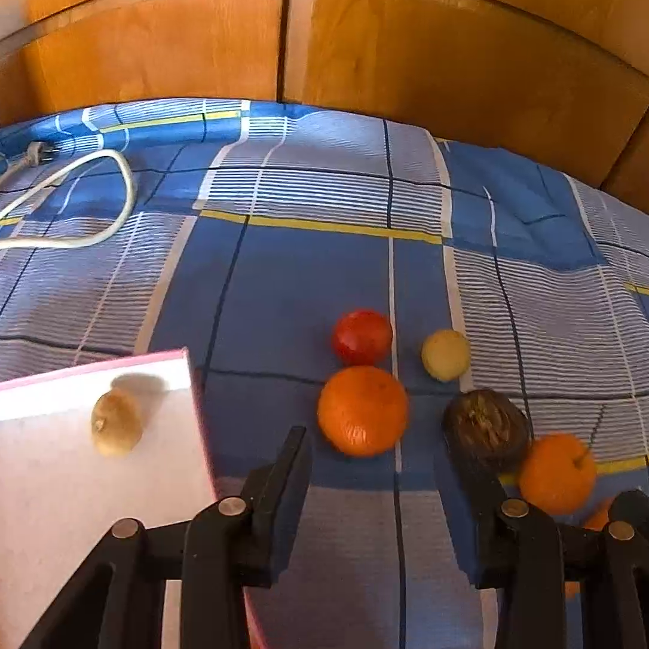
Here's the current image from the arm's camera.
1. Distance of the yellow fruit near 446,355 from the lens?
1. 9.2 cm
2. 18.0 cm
2
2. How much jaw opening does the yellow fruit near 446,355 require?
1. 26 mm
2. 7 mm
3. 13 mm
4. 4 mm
1
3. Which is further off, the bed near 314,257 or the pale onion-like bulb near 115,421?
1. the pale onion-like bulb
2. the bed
2
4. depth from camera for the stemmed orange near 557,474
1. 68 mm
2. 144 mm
2
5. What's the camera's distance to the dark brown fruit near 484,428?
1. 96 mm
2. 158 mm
2
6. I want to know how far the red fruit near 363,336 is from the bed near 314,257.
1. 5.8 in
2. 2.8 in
2
